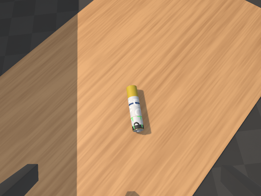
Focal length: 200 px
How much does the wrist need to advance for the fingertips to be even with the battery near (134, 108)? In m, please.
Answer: About 0.067m.
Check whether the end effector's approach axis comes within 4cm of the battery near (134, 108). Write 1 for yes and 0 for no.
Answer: 1
